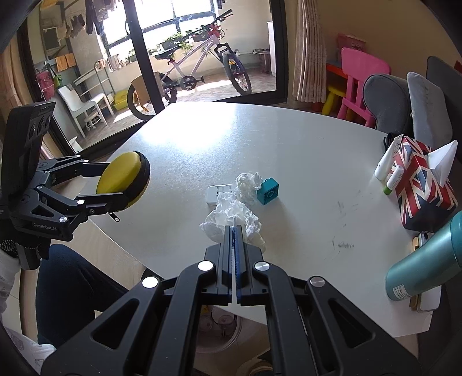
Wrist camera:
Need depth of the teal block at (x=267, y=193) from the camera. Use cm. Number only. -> 27.4
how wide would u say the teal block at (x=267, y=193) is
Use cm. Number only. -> 4.1
